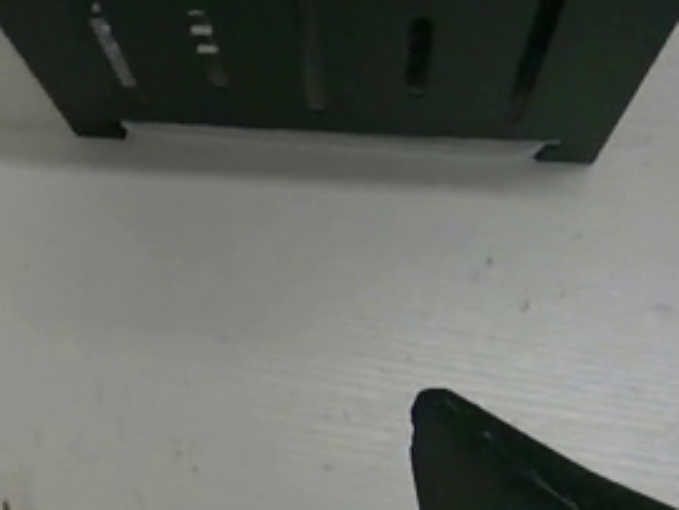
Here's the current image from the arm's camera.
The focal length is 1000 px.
In camera coordinates, the point at (311, 296) has a depth of 0.357 m.
The picture puts the point at (652, 3) at a depth of 0.264 m.
Along the camera's viewing axis, the point at (319, 314) is 0.355 m out.
